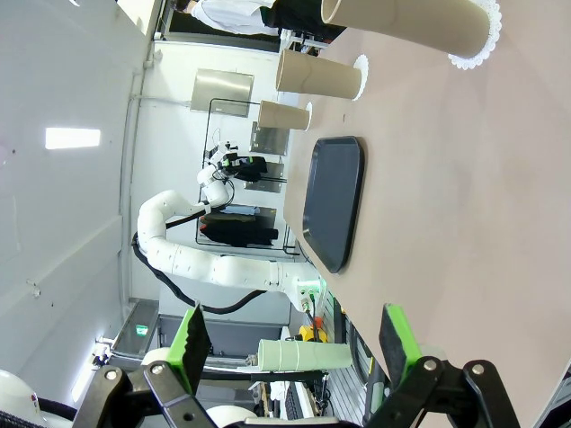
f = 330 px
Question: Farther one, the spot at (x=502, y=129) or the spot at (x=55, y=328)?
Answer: the spot at (x=55, y=328)

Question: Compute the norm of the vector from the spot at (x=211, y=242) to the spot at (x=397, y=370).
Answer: 14.9 feet

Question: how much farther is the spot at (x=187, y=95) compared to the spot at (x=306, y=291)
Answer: 10.7 feet

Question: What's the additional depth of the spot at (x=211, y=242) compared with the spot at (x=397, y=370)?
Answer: 14.4 feet

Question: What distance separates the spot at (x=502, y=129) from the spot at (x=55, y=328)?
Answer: 10.9 feet

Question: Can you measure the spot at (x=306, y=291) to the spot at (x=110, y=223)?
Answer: 11.6 feet

